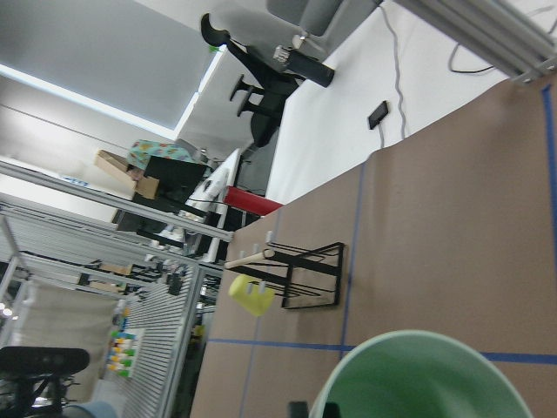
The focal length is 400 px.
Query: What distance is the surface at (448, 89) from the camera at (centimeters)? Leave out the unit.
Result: 93.0
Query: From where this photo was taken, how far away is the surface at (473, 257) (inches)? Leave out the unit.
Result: 23.2
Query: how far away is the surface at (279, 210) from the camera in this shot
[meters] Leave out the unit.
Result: 1.369
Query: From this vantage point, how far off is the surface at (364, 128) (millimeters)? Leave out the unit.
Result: 1241
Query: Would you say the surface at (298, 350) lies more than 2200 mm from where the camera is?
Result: no
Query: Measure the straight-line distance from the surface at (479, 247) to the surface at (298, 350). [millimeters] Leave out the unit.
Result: 532
